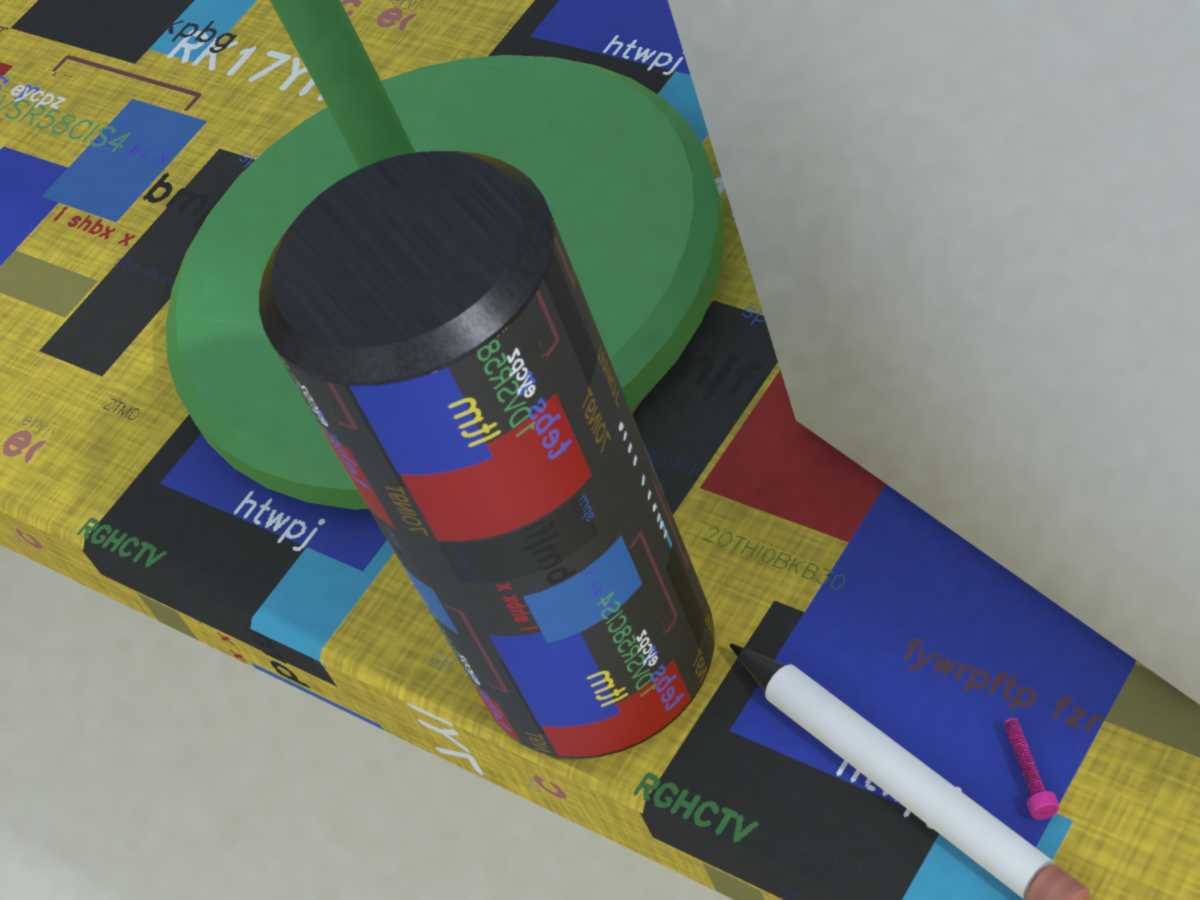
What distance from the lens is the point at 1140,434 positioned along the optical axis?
346 millimetres

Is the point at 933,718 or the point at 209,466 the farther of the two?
the point at 209,466

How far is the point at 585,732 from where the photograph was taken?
1.381 ft

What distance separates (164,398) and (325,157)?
0.255 ft

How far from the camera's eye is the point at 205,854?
1363 millimetres

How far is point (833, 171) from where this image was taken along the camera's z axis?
0.37m

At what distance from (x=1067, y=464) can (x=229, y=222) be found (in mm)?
257

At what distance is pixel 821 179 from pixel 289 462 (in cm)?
16.8

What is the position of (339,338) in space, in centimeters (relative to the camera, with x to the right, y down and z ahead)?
(-4.3, -1.8, 33.7)

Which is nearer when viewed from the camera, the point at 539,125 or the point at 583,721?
the point at 583,721

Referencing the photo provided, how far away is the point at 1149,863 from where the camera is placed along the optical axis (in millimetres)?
387

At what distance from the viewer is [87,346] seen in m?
0.56

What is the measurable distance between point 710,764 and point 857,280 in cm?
10.6

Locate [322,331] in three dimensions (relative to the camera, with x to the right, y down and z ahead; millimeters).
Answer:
(-46, -20, 339)

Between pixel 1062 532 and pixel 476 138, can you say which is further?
pixel 476 138

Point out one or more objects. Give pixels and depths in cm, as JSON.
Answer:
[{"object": "bolt", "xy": [1040, 797], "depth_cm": 39.5}]

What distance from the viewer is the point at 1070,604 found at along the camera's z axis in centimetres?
41.8

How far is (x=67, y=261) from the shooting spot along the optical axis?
1.903ft
